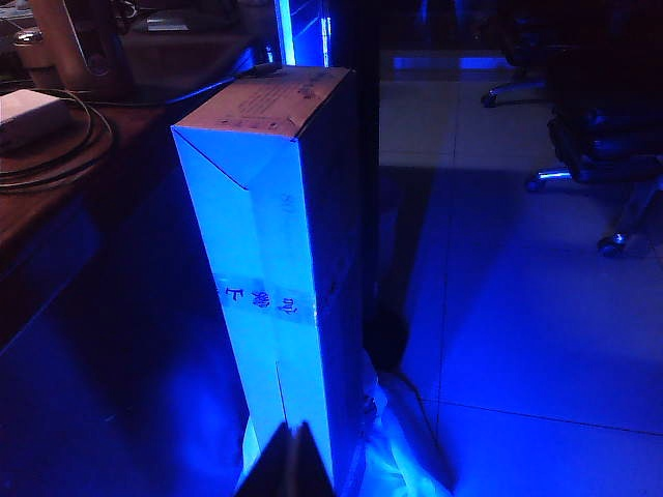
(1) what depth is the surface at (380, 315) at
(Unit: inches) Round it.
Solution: 50 inches
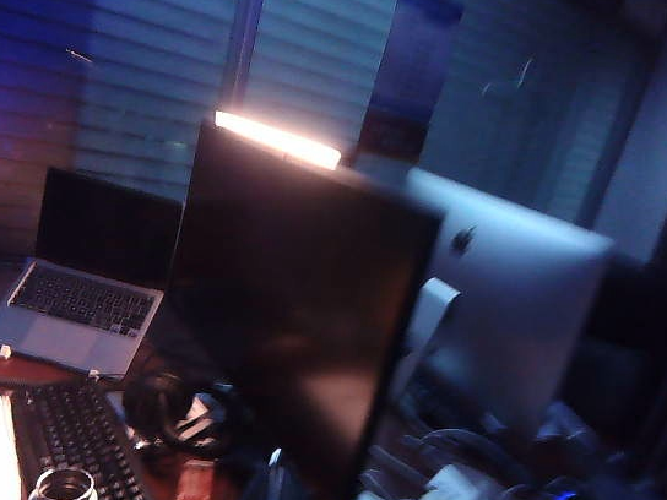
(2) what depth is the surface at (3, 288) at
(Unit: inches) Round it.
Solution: 52 inches
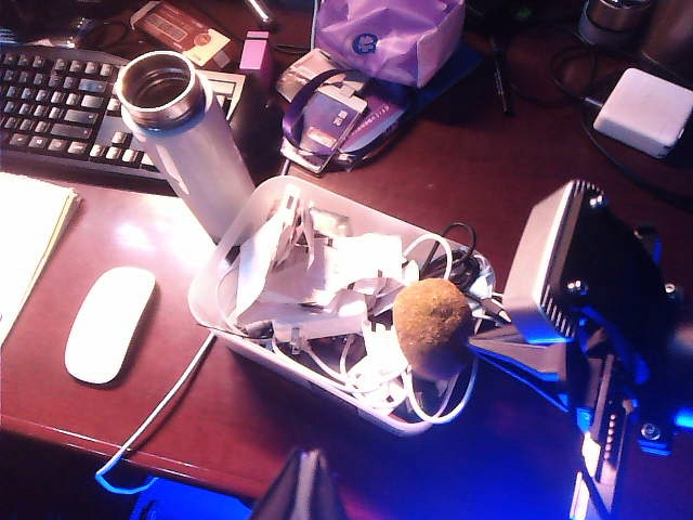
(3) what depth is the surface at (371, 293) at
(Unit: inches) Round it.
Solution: 16 inches
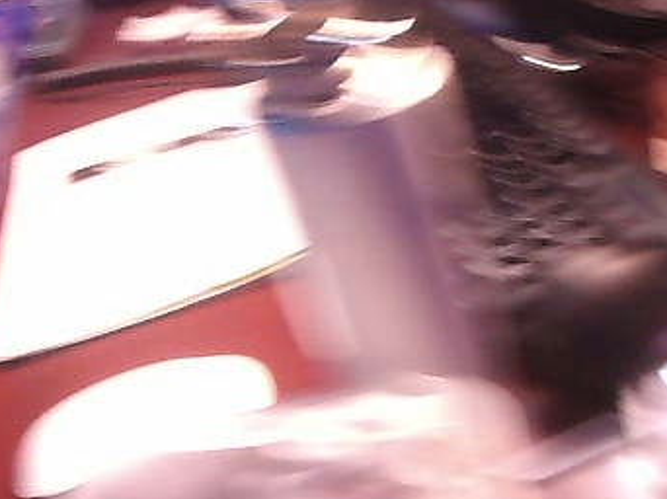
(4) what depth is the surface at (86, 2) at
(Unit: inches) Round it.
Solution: 44 inches
